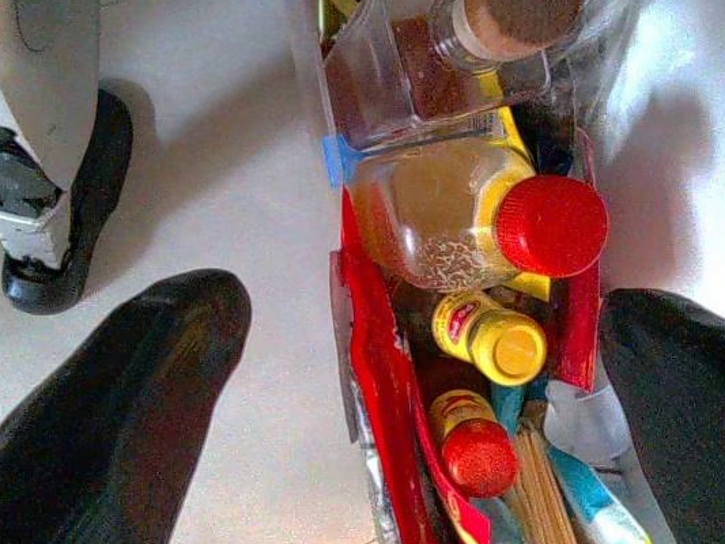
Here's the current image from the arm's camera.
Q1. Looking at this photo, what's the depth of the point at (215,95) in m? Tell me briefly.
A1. Somewhere near 0.546 m.

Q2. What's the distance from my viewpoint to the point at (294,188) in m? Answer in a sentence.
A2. I'd say 0.576 m.

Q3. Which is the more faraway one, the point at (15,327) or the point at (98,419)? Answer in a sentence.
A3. The point at (15,327) is the more distant one.

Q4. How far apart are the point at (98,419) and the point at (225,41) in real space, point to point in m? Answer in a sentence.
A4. That's roughly 0.550 m.

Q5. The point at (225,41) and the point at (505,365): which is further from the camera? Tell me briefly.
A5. Probably the point at (225,41).

